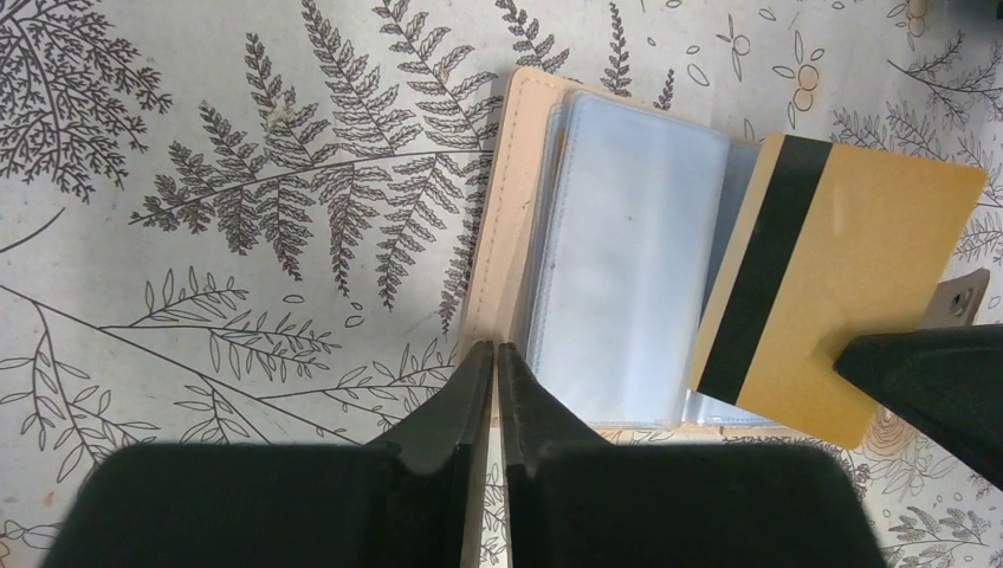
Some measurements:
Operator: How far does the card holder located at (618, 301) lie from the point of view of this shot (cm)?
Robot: 15.1 cm or so.
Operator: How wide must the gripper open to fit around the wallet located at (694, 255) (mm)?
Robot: 124 mm wide.
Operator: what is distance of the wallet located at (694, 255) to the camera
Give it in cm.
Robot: 15.7 cm from the camera.
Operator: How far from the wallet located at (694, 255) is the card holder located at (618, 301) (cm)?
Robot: Close to 3.0 cm.
